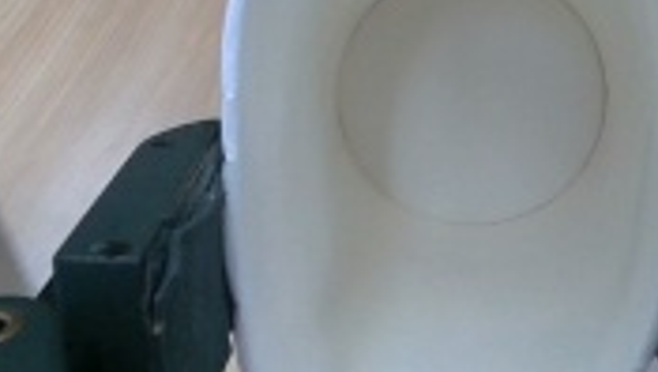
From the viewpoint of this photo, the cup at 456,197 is 15.4cm away.
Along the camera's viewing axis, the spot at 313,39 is 12.8cm out.
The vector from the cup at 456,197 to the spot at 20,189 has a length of 17.6cm.
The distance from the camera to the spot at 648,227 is 10.3cm.
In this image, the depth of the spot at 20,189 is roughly 27.8cm.
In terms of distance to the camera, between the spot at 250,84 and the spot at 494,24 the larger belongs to the spot at 494,24.
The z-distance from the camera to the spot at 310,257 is 12.4cm.
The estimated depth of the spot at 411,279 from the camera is 14.0cm.
